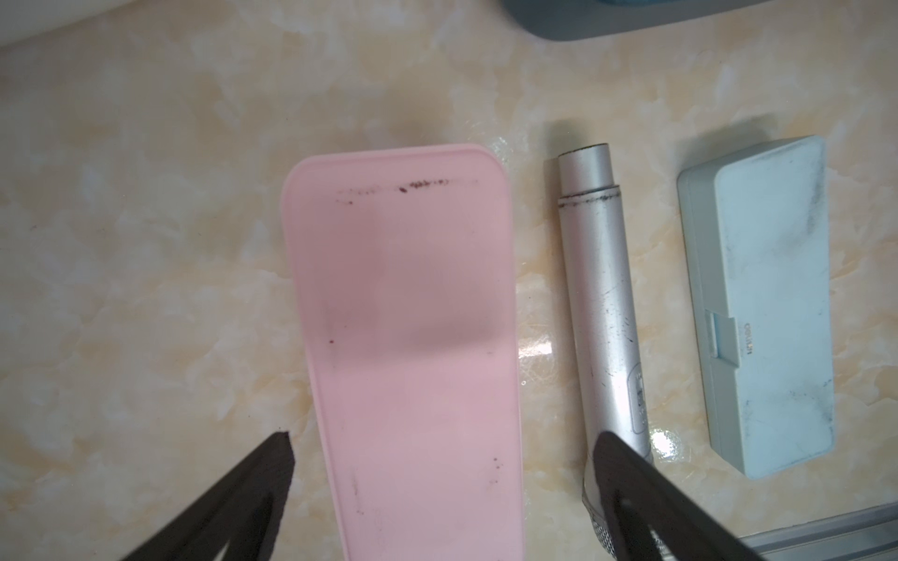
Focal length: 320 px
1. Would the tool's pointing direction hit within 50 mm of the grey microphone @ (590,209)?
no
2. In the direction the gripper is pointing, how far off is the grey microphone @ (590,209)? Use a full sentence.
Counting only the direction the gripper points, the grey microphone @ (590,209) is ahead of the jaw tips by 9.1 cm.
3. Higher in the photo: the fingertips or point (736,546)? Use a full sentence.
In the photo, the fingertips appear higher than point (736,546).
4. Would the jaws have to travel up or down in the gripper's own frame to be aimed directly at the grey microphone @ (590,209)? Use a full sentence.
In the gripper frame, the vertical direction toward the grey microphone @ (590,209) is up.
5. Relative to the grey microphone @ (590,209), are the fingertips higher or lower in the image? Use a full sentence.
The fingertips are lower in the image.
